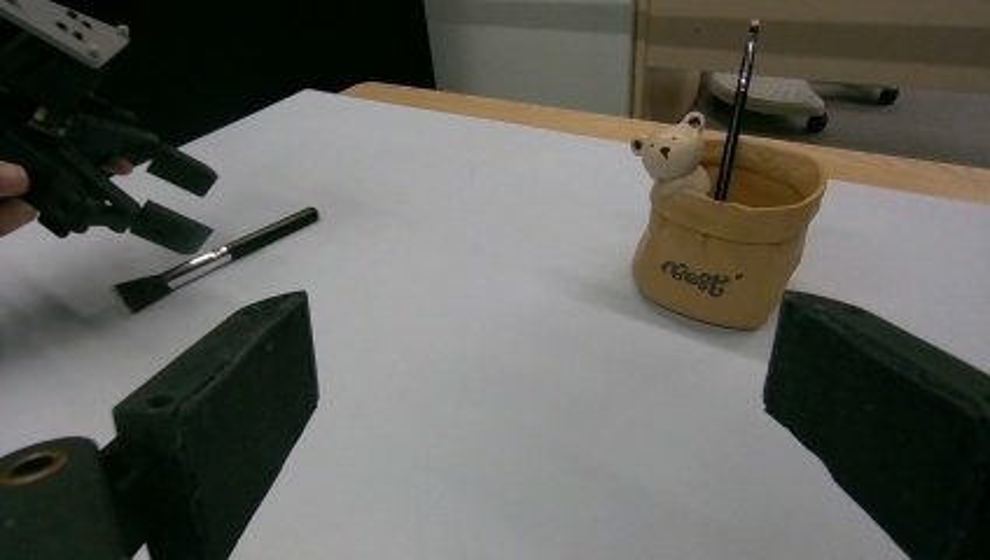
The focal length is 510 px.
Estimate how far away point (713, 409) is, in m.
0.232
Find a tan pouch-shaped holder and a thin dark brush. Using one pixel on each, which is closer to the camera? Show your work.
Tan pouch-shaped holder: pixel (727, 239), depth: about 23.3 cm
Thin dark brush: pixel (736, 110), depth: about 26.2 cm
Comparison: 23.3 < 26.2
Closer: tan pouch-shaped holder
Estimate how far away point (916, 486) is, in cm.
6.7
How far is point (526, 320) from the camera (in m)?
0.292
